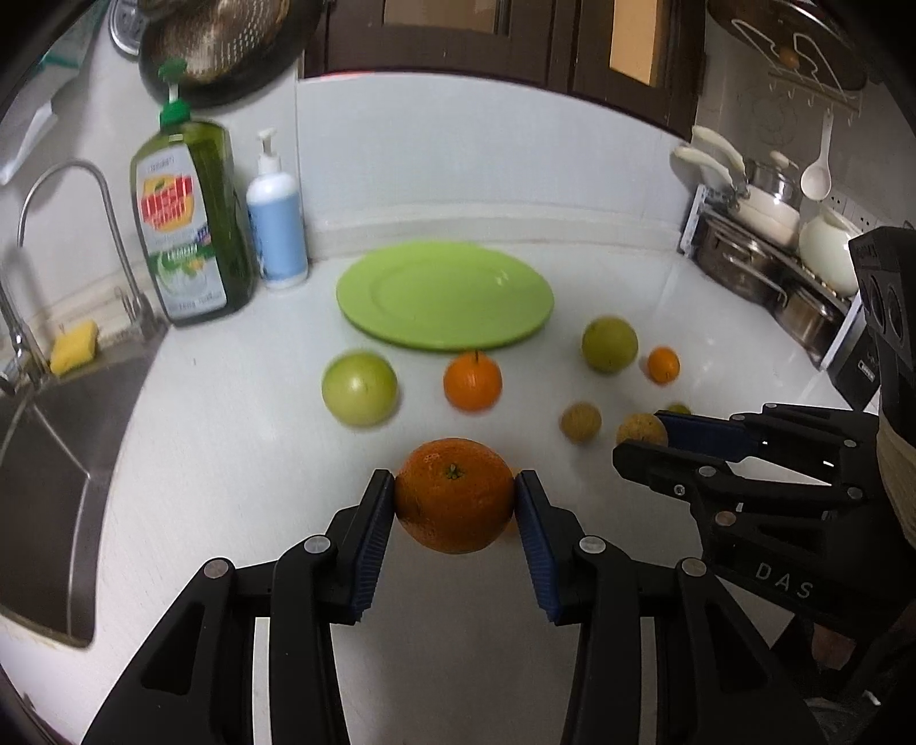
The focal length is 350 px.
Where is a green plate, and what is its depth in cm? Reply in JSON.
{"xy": [446, 295], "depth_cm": 35.4}
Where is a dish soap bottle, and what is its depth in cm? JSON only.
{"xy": [275, 205], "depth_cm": 28.8}
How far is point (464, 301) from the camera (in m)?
0.348
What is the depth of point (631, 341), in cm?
26.4
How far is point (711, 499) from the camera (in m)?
0.090
